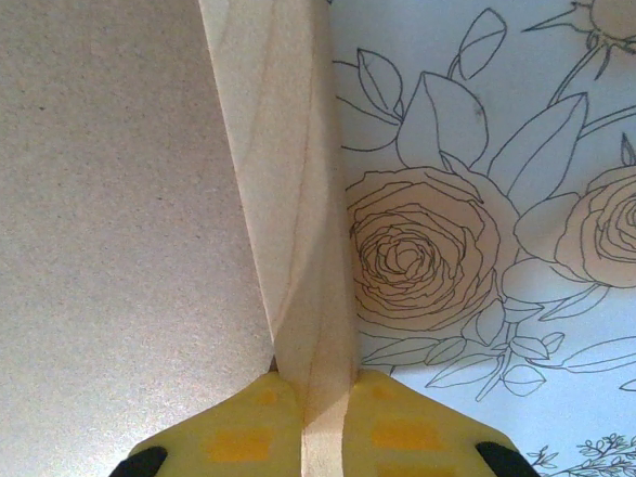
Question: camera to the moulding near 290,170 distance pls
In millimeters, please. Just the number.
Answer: 72

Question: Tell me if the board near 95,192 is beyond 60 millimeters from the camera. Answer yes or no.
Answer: yes

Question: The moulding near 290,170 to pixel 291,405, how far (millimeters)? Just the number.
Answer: 42

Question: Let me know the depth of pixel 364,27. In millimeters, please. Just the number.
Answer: 66

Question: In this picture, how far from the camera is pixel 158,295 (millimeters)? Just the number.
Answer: 99

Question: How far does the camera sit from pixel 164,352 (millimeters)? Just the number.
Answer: 108

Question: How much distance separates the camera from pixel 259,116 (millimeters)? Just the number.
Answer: 70

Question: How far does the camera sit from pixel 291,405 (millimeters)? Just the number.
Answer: 77

